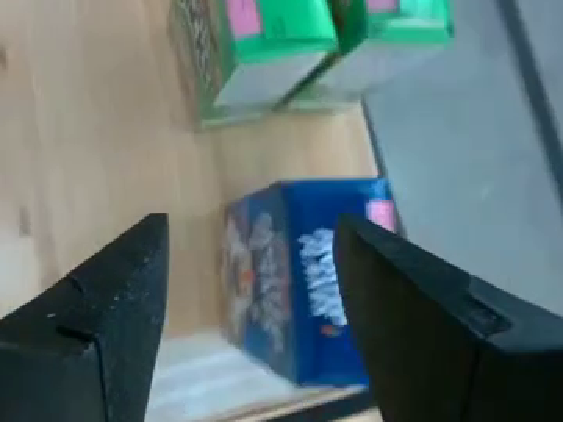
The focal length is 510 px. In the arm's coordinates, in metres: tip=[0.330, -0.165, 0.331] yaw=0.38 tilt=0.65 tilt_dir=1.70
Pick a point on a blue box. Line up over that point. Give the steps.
Blue box: pixel (297, 272)
Spot straight below the gripper: (155, 280)
Gap right in the image ≈ 0.031 m
Gap up in the image ≈ -0.004 m
Image right, in the arm's axes = (cos(yaw), sin(yaw)) = (cos(0.38), sin(0.38)) = (0.929, 0.371)
Image up, in the arm's axes = (-sin(yaw), cos(yaw)) = (-0.371, 0.929)
Move = gap right × image right + gap up × image up = 0.031 × (0.929, 0.371) + (-0.004) × (-0.371, 0.929) = (0.030, 0.008) m
New position = tip + move = (0.330, -0.165) + (0.030, 0.008) = (0.360, -0.157) m
Length of the move = √(0.030² + 0.008²) = 0.031 m
Lined up before the move (within 0.02 m)? 0.031 ≥ 0.02, so no
